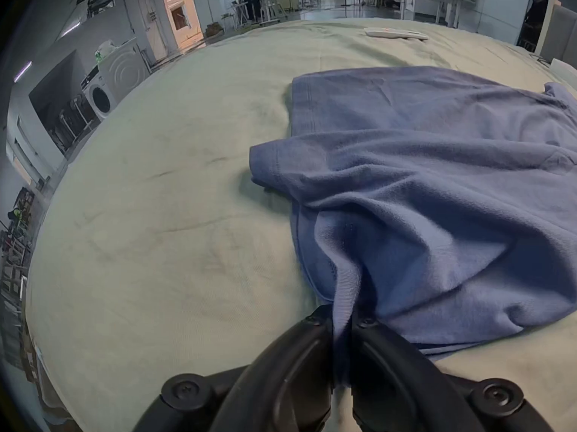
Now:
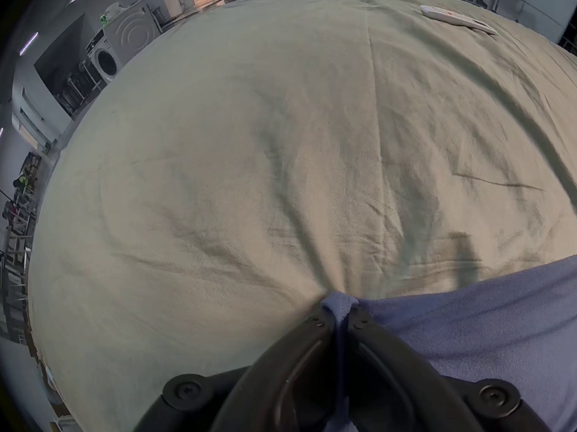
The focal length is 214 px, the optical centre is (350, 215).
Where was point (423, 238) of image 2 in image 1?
[354, 128]
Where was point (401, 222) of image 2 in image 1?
[340, 123]
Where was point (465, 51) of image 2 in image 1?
[398, 51]
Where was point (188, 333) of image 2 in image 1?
[194, 203]
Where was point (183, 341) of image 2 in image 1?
[187, 211]
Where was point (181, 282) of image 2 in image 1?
[197, 176]
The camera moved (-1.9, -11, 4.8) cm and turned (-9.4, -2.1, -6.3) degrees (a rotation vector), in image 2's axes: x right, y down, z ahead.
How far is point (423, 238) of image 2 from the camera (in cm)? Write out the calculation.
Match in image 1: (354, 128)
Lens distortion: small
Corrected for the turn = (354, 128) rotated by (9.4, 2.1, 6.3) degrees = (375, 85)
Parallax in y = 85 − 238 = -153 px
Pixels from centre = 85 − 215 = -130 px
Depth = (focal length × move down − pixels from centre × move ahead) / parallax = (214 × (-11) − (-130) × 4.8) / (-153) = (-2354 − (-624)) / (-153) = -1730 / (-153) = 11.3 cm
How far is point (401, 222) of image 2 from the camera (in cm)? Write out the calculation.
Match in image 1: (340, 123)
Lens distortion: too large to triangulate
Depth by eye ≈ 10.8 cm
